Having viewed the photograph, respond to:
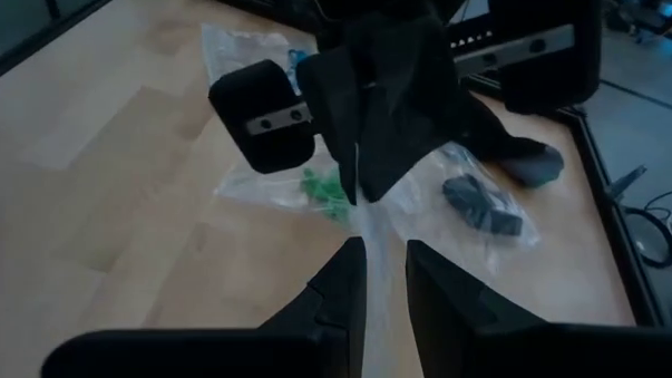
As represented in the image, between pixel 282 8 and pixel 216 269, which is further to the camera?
pixel 282 8

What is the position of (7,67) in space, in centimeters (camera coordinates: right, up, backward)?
(-33.7, 12.5, -38.2)

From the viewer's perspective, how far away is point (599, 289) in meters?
0.401

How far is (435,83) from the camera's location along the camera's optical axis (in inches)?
6.34

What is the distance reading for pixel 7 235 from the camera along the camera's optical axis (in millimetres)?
287

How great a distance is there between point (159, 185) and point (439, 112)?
279mm

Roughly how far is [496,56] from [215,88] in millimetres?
145

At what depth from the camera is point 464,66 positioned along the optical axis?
0.169m

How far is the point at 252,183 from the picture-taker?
367 mm

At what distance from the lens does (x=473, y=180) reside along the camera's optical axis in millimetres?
427

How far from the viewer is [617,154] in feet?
6.480

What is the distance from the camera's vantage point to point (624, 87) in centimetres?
252.9

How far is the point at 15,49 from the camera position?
0.398 meters

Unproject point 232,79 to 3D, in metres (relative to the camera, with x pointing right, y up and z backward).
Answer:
(-0.057, 0.060, -0.201)

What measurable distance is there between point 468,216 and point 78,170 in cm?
39.5

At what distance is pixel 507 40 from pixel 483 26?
13 mm

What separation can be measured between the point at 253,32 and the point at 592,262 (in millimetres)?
541

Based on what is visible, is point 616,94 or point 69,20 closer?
point 69,20

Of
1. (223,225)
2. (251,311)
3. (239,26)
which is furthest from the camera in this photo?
(239,26)

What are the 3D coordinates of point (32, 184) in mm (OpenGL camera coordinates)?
(-260, 4, -316)

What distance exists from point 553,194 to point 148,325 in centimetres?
49.1

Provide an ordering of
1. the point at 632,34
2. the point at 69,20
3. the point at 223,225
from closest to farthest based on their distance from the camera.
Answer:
the point at 223,225, the point at 69,20, the point at 632,34
